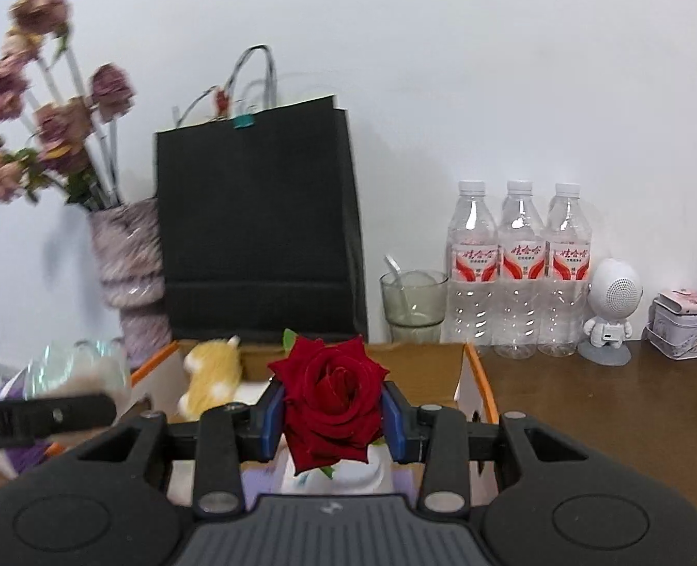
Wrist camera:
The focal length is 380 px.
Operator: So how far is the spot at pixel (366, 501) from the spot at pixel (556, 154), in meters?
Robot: The distance is about 0.519m.
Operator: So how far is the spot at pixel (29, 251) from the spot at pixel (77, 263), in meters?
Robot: Somewhere around 0.205m.
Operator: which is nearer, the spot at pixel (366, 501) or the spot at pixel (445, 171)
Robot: The spot at pixel (366, 501) is closest.
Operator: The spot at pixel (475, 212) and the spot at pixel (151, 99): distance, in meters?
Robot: I get 0.533m.
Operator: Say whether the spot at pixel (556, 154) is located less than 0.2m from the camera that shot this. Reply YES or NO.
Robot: NO
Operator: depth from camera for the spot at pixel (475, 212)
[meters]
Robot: It's roughly 0.449m from the lens.
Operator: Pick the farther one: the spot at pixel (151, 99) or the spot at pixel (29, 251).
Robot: The spot at pixel (29, 251) is more distant.
